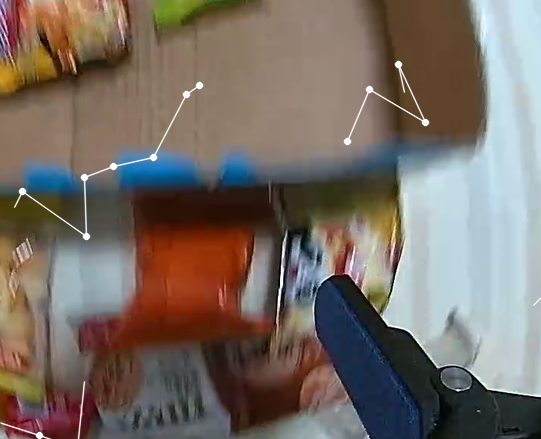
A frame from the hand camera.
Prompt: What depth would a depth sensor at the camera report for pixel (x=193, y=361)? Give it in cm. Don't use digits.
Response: twenty-seven centimetres

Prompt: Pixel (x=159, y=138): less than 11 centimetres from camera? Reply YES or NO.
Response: NO

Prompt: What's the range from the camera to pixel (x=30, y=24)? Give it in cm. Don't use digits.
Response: twenty-three centimetres

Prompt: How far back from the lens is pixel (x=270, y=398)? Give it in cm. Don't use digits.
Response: twenty-seven centimetres

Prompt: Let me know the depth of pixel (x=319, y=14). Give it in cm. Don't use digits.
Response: twenty-six centimetres

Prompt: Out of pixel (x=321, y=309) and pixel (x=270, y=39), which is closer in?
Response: pixel (x=321, y=309)

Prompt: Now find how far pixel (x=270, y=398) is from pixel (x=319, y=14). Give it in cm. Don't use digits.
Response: twenty-two centimetres

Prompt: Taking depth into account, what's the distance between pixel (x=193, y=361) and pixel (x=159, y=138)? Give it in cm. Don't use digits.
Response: thirteen centimetres

